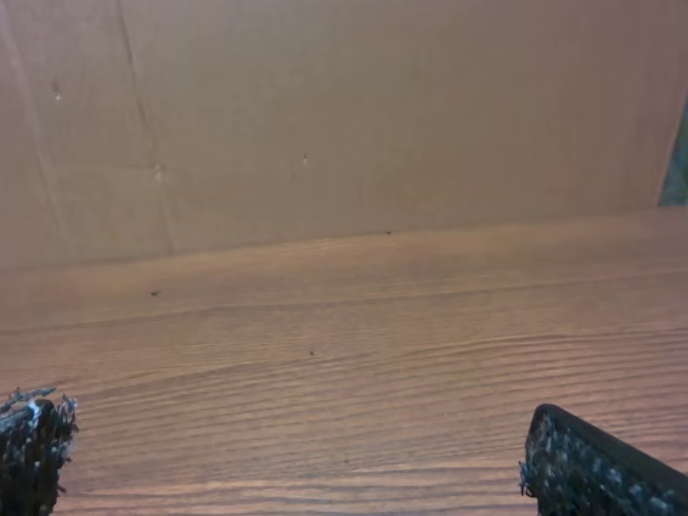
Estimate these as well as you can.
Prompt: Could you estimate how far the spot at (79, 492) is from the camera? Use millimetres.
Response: 290 millimeters

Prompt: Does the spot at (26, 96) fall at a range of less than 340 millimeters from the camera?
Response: No

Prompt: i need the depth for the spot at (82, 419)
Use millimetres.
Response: 350 millimeters

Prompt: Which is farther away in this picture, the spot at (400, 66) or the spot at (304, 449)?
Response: The spot at (400, 66)

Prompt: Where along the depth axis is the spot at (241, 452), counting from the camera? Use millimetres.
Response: 316 millimeters

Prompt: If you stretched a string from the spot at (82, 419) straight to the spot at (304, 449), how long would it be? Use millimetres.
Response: 183 millimeters

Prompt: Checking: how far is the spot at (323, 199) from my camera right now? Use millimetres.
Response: 615 millimeters

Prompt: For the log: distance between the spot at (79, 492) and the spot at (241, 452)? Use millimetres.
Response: 108 millimeters

